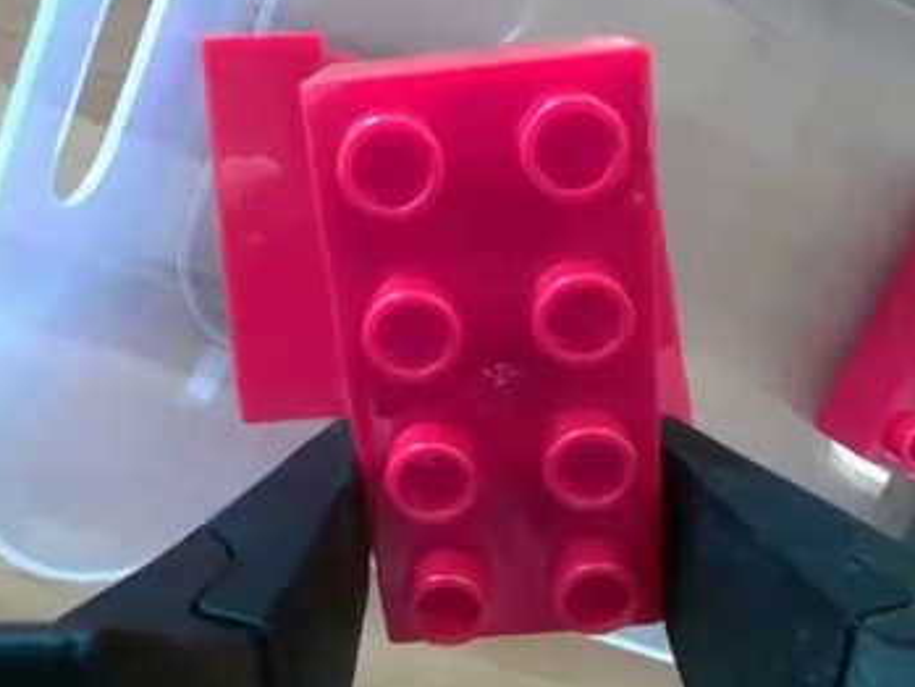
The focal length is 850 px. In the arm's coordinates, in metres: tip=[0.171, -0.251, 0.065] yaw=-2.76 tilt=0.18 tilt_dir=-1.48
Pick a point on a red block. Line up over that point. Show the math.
Red block: at (491, 281)
Where the gripper would land: (512, 451)
Offset right in the picture ≈ -0.006 m
Offset up in the picture ≈ 0.025 m
Picture right, in the arm's axes = (cos(yaw), sin(yaw)) = (cos(-2.76), sin(-2.76)) = (-0.928, -0.372)
Picture up, in the arm's axes = (-sin(yaw), cos(yaw)) = (0.372, -0.928)
Move = offset right × picture right + offset up × picture up = -0.006 × (-0.928, -0.372) + 0.025 × (0.372, -0.928) = (0.015, -0.021) m
New position = tip + move = (0.171, -0.251) + (0.015, -0.021) = (0.186, -0.272) m
Length of the move = √(0.015² + (-0.021)²) = 0.026 m
Lined up already (within 0.02 m)? 0.026 ≥ 0.02, so no
